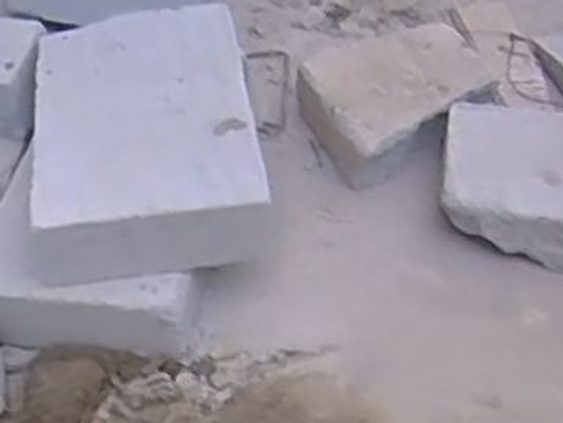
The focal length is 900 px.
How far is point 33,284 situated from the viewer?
79.5 centimetres

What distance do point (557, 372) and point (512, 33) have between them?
0.54 m

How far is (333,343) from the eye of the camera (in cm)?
84.8

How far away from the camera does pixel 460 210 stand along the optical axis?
880 millimetres

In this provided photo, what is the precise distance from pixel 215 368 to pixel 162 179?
0.595 ft

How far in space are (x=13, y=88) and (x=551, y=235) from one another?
0.56 m

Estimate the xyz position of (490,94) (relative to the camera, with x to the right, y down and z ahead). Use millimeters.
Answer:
(241, -135, 1033)

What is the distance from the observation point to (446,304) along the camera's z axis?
887 mm

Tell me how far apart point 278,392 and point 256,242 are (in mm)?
138

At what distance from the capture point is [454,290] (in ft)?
2.96

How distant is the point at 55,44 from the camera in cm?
94.4

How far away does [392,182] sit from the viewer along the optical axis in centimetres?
102.0

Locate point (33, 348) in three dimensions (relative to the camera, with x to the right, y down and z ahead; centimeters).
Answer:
(-22.8, 12.7, 84.0)

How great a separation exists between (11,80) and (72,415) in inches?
14.06

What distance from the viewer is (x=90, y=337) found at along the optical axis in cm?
82.0

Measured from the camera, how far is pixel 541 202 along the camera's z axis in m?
0.86

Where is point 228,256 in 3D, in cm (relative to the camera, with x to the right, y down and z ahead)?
(-4.7, 4.0, 81.4)

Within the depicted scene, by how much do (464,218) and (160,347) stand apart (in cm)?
32.0
